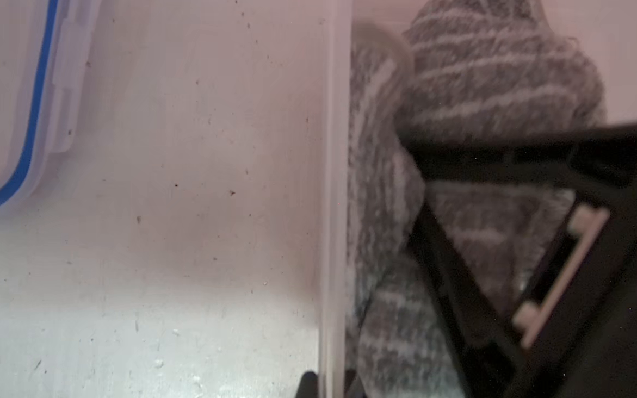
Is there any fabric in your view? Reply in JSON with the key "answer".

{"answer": "yes"}

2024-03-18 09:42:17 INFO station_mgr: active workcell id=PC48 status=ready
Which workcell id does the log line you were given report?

PC48

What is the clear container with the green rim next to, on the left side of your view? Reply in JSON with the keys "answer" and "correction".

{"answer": "It is next to an open area of the white, speckled surface.", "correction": "The strip along the container's rim is blue, not green."}

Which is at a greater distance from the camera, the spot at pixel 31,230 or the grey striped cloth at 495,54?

The spot at pixel 31,230

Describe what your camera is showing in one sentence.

A grey cloth with pale stripes lies bunched up by dark gripper fingers on a white, speckled surface, with part of a clear plastic container at the upper left and a pale vertical strip running through the view.

